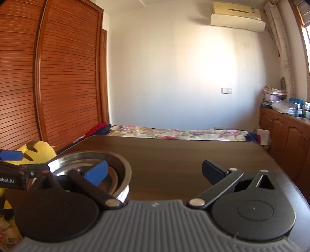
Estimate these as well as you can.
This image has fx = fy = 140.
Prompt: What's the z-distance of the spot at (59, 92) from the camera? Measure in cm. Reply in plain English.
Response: The spot at (59, 92) sits 85.7 cm from the camera.

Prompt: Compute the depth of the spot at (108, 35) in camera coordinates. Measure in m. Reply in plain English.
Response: Looking through the camera, the spot at (108, 35) is about 2.105 m away.

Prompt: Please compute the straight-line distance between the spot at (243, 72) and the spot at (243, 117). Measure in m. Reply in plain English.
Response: Between the spot at (243, 72) and the spot at (243, 117), the distance is 0.668 m.

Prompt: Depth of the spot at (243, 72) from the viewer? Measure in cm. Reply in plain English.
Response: The distance from the camera to the spot at (243, 72) is 172.7 cm.

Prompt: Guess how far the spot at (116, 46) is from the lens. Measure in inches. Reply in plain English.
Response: The camera sees the spot at (116, 46) at a depth of 83.6 in.

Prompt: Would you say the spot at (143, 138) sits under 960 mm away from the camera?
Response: Yes.

